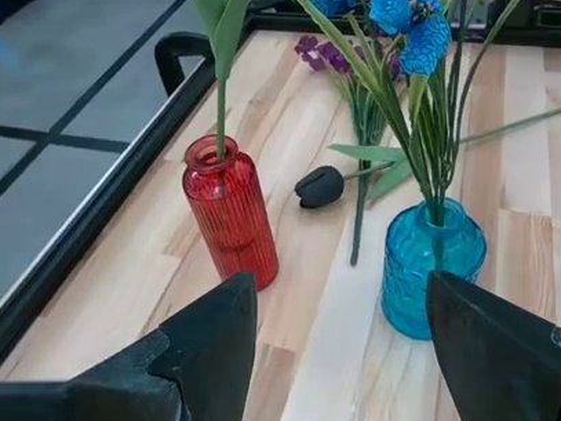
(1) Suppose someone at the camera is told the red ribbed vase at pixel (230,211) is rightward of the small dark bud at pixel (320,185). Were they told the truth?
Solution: no
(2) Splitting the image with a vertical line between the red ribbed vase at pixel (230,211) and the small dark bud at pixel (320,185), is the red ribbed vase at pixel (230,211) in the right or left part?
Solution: left
